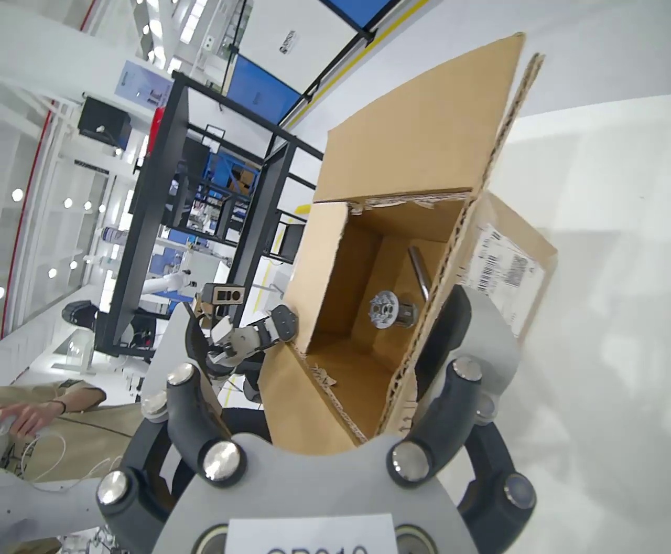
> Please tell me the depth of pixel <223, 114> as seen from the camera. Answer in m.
3.036 m or so.
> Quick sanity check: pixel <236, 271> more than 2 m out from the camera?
No.
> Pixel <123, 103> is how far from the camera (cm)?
Around 285.1 cm.
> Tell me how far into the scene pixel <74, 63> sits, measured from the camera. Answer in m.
Maybe 2.558 m.
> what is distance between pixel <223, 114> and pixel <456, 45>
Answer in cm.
About 273.3 cm, straight-line.
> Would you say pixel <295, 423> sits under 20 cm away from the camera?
No.
